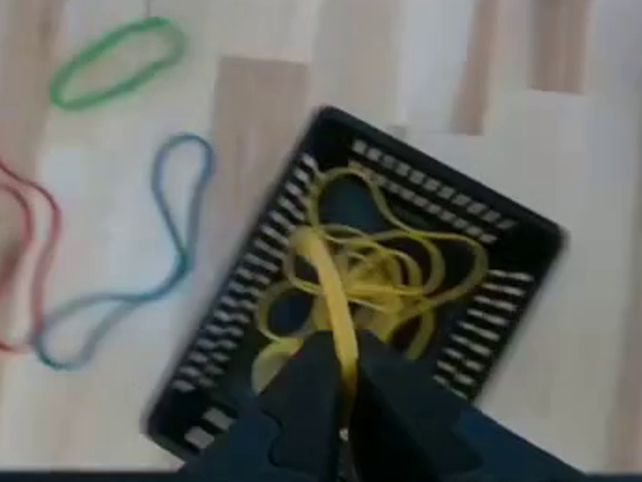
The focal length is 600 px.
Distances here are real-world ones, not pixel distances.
I want to know how far point [255, 389] is from point [490, 441]. Answer: 234 millimeters
I want to know how far point [147, 144] is from point [6, 151]. Answer: 77 millimeters
I want to know how far point [430, 481] is from point [572, 82]. Answer: 275 millimeters
Tell me the distance from the viewpoint to point [254, 12]. Answer: 306 millimeters
how about point [572, 82], is it farther than 220 millimeters from the camera Answer: Yes
hey which is further back, point [255, 389] or point [490, 441] Answer: Point [255, 389]
Along the viewing direction, how far away is point [430, 481]? Answer: 63 millimeters
